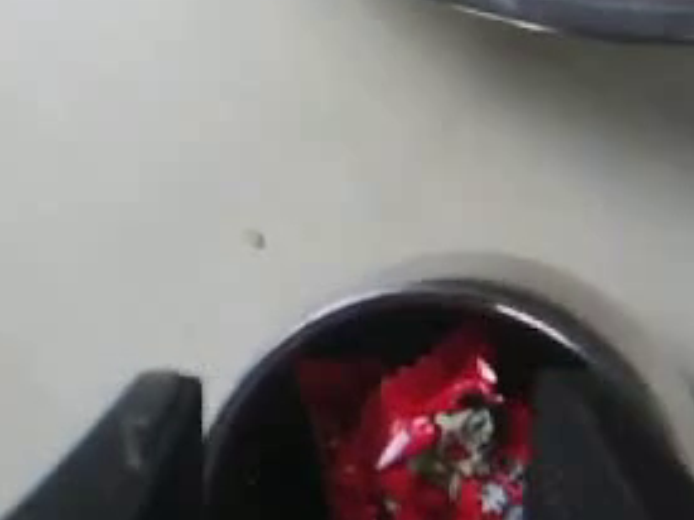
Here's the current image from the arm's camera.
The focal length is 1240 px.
Input: What is the depth value of the cup at column 458, row 291? In cm, please. Roughly is fine. Don't use digits.
Output: sixteen centimetres
Input: Let me know whether the point at column 584, row 84 is farther from the camera than 57 centimetres.
Output: no
Input: Which of the point at column 6, row 407 and the point at column 523, row 359 is at the front, depth-wise?
Output: the point at column 523, row 359
Input: Estimate depth: the point at column 170, row 382. In cm, please. Roughly is fine. Don't use digits.
Output: eleven centimetres
Input: How much distance separates the camera from the point at column 397, row 56? In cm, please. Roughly is fine. Don't use digits.
Output: twenty-four centimetres
Input: What's the depth of the point at column 657, row 233 in this frame? In cm, please. Roughly is fine. Don't use digits.
Output: twenty-three centimetres
Input: Checking: how far is the point at column 606, row 263 from my camera right now? In cm, please. Roughly is fine. Don't use digits.
Output: twenty-three centimetres
